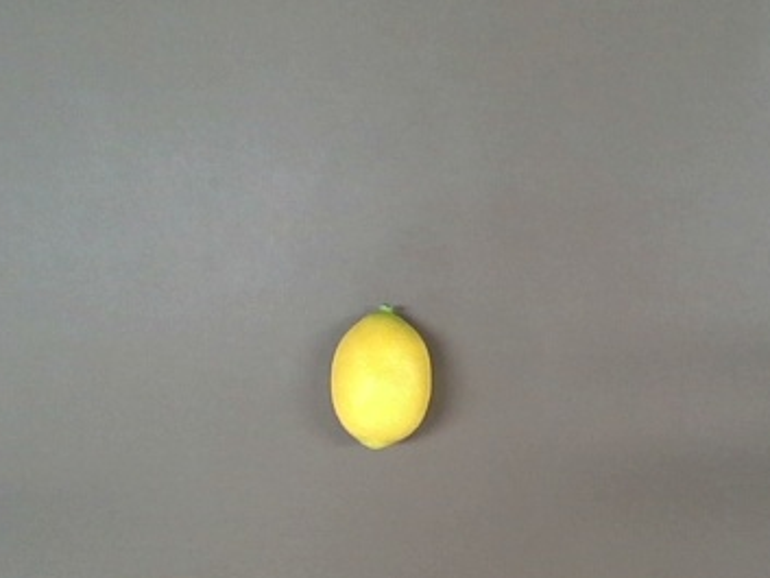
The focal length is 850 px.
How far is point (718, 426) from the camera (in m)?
0.566
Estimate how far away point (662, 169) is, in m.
0.547
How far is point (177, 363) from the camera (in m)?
0.557
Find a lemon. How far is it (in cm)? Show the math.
Location: (380, 378)
Opposite edges: (381, 308), (381, 448)
Span in the image = 448 - 308 = 140 px
Actual span ≈ 8.7 cm
Depth = focal length * actual span / span in the image = 850 * 8.7 / 140 = 52.8 cm
